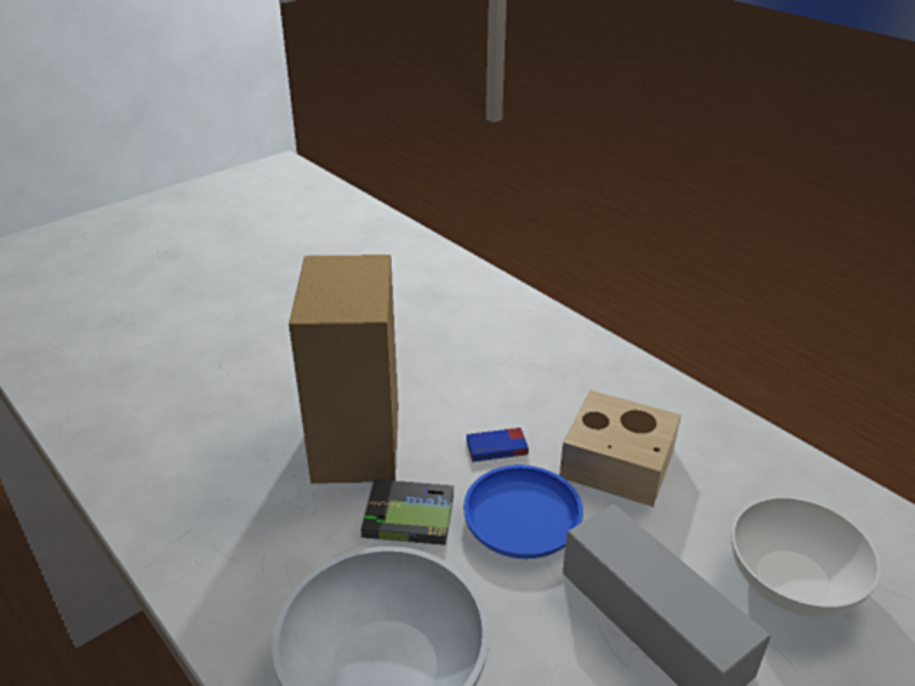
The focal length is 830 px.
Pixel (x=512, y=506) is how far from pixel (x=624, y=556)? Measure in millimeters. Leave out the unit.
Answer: 127
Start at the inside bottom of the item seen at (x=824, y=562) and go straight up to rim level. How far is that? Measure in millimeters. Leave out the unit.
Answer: 35
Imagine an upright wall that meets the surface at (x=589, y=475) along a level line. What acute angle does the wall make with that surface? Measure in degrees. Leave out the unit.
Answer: 0
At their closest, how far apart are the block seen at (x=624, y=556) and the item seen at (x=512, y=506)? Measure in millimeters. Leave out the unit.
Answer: 12
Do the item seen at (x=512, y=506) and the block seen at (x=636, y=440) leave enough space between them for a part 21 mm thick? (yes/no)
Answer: no
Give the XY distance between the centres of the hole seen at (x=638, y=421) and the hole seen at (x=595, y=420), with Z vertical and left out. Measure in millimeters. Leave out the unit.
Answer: 38
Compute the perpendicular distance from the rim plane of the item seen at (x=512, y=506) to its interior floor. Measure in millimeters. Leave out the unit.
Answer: 12
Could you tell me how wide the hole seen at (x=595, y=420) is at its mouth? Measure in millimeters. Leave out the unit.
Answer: 25
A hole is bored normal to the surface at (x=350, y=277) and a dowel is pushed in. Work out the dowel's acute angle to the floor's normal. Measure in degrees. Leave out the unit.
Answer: 0
